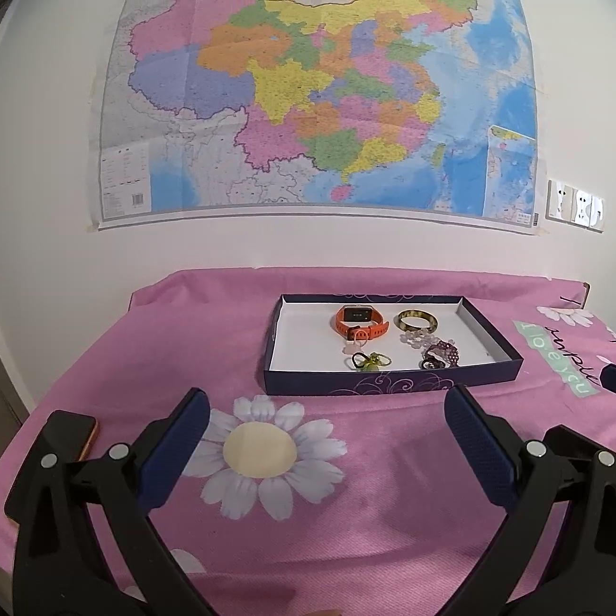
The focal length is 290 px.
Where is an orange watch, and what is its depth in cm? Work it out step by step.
Pixel: (348, 313)
Edges: (335, 323), (389, 323)
Span in pixels = 389 - 335 = 54 px
Actual span: about 7.3 cm
Distance from the camera = focal length * actual span / span in pixels = 290 * 7.3 / 54 = 39.2 cm
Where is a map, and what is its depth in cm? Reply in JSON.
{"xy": [380, 107], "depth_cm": 40.4}
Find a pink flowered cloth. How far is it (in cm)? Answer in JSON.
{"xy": [377, 520], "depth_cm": 16.3}
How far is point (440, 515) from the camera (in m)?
0.161
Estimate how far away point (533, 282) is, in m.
0.530
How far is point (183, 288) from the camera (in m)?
0.499
